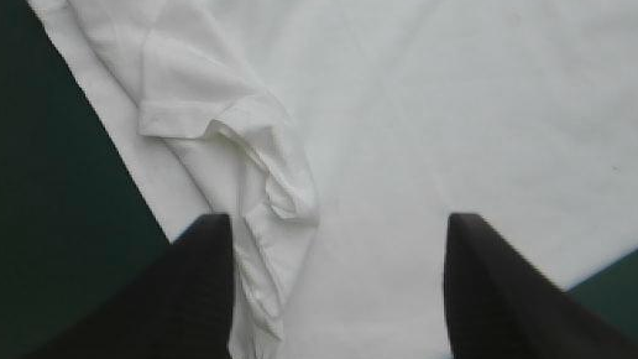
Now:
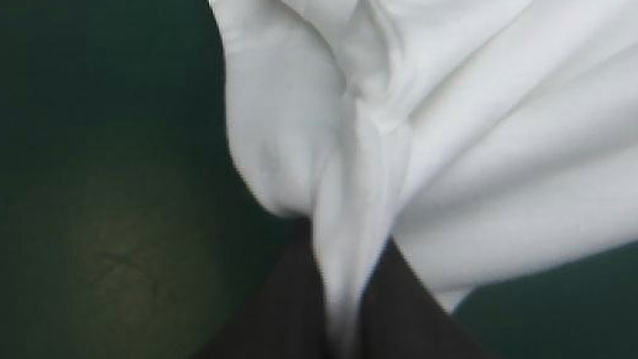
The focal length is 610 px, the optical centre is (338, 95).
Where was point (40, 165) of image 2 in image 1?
out of view
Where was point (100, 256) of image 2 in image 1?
out of view
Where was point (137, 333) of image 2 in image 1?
out of view
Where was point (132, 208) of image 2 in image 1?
out of view
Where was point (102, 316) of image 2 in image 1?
out of view
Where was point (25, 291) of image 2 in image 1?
out of view
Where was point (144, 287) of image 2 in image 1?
out of view
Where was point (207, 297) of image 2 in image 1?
out of view
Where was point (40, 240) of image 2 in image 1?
out of view
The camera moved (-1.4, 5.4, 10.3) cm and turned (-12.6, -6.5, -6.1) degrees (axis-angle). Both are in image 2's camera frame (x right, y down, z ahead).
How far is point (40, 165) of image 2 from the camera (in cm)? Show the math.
Same point in image 1: out of view, so can't triangulate
Depth ~ 26.2 cm
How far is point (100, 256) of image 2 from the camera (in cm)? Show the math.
Same point in image 1: out of view, so can't triangulate
Depth ~ 26.0 cm
